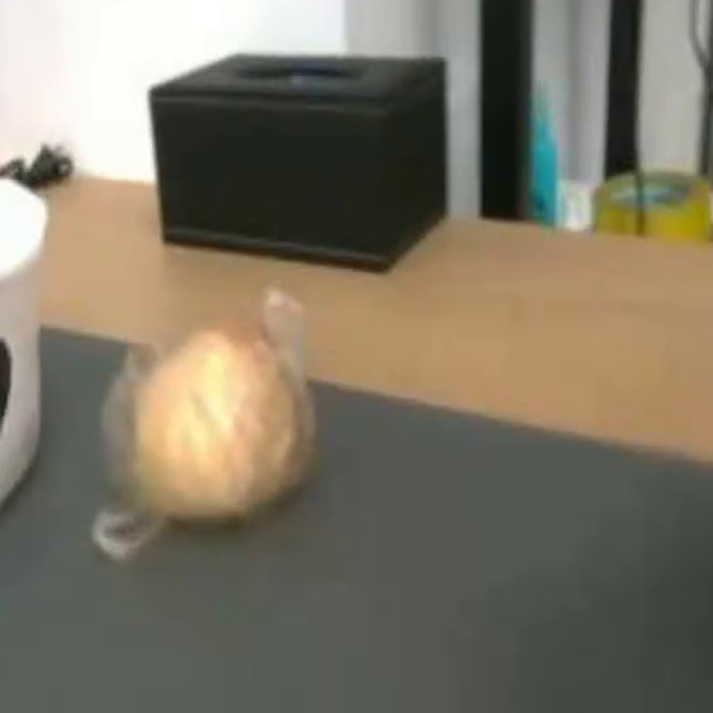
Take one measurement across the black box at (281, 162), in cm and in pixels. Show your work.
Actual size: about 22.4 cm
Edges: (156, 162), (445, 162)
Apparent size = 445 - 156 = 289 px
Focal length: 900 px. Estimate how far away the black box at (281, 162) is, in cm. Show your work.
Distance from the camera = focal length * actual size / apparent size = 900 * 22.4 / 289 = 69.8 cm
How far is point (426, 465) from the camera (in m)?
0.44
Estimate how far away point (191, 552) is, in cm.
40.4
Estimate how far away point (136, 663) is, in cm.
35.3
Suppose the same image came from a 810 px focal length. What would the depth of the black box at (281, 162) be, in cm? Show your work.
Distance from the camera = focal length * actual size / apparent size = 810 * 22.4 / 289 = 62.8 cm
